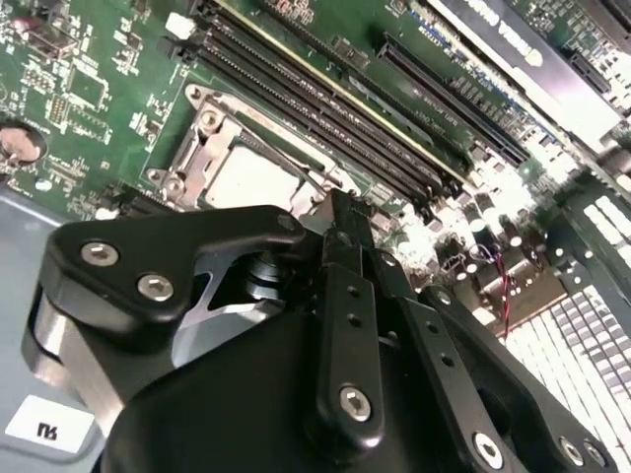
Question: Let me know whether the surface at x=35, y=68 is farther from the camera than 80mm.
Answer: yes

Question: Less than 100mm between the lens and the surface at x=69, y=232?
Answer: yes

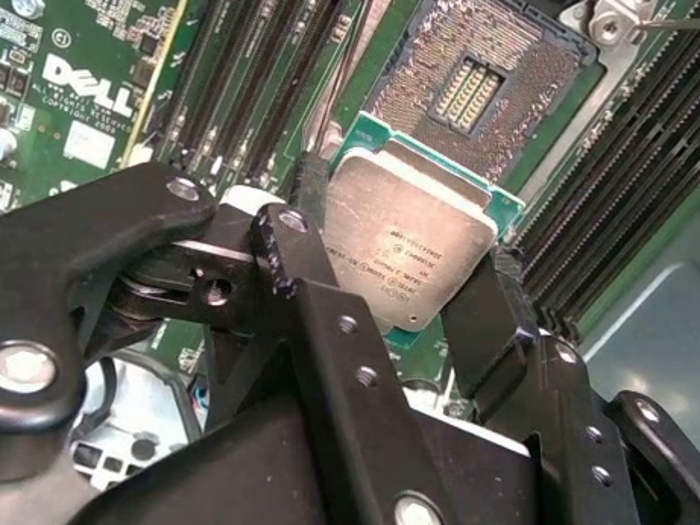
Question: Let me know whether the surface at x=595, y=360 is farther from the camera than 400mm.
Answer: no

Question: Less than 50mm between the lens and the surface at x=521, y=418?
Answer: no

